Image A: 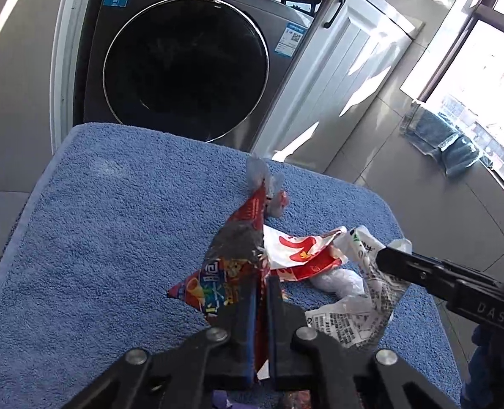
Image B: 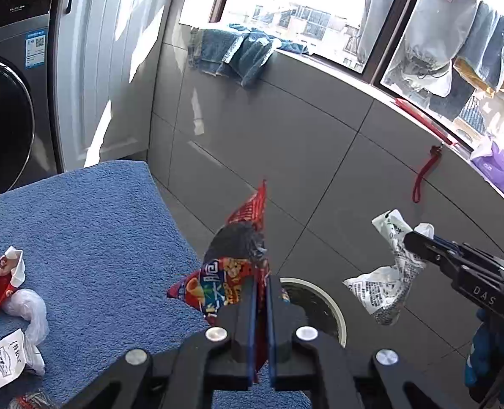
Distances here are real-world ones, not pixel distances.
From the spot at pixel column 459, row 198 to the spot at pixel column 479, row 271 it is 0.36 meters.
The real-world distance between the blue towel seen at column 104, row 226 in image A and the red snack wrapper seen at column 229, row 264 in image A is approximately 0.16 meters.
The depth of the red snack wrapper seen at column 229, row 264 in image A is 0.13 meters.
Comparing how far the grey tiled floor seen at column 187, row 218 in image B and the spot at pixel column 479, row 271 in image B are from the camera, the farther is the grey tiled floor seen at column 187, row 218 in image B.
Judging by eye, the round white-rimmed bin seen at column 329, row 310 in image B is 0.58 meters from the camera.
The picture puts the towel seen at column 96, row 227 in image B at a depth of 0.32 meters.
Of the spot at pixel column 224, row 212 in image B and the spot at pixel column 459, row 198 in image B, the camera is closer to the spot at pixel column 459, row 198 in image B.
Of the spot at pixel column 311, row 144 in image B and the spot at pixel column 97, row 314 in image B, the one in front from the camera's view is the spot at pixel column 97, row 314 in image B.
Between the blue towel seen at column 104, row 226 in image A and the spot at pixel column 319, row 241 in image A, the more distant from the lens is the spot at pixel column 319, row 241 in image A.
